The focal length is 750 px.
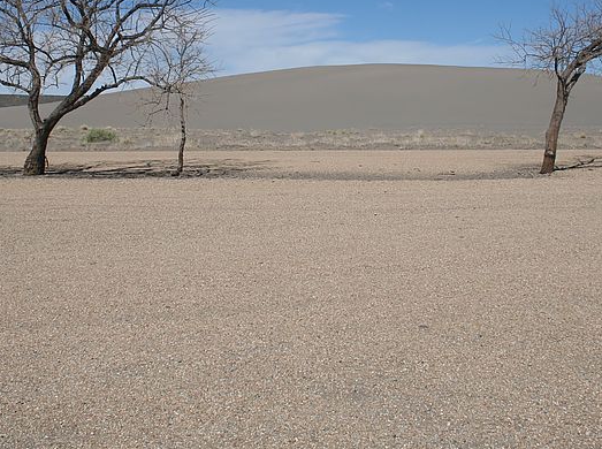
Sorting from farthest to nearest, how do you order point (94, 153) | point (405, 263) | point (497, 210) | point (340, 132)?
point (340, 132), point (94, 153), point (497, 210), point (405, 263)

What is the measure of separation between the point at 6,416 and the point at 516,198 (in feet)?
41.7

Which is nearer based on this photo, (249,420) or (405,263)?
(249,420)

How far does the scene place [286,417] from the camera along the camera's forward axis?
4.53m

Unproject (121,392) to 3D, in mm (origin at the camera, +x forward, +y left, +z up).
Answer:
(4923, 1143, -1061)

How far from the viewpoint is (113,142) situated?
134 ft

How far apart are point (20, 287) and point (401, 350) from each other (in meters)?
4.17

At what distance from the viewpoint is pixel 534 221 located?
1220 centimetres

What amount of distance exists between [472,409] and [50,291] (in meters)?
4.64

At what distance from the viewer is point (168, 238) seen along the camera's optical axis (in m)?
10.8

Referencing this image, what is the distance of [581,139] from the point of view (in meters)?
40.3

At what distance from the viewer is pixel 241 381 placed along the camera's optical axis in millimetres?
5099

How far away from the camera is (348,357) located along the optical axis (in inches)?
219

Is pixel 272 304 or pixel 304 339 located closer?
pixel 304 339

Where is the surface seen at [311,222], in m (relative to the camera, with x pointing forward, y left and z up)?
(12.33, -0.17, 0.03)

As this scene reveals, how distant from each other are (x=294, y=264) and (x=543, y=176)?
14.0 meters

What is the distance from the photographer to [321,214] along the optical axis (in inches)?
525

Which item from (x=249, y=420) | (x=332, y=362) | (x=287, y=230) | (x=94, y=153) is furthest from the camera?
(x=94, y=153)

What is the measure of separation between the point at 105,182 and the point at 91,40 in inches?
155

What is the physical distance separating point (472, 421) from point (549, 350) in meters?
1.50

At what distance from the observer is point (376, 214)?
523 inches

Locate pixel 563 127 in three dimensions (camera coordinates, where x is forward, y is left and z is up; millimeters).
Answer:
(53679, -19011, 7033)

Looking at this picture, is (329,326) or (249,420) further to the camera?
(329,326)
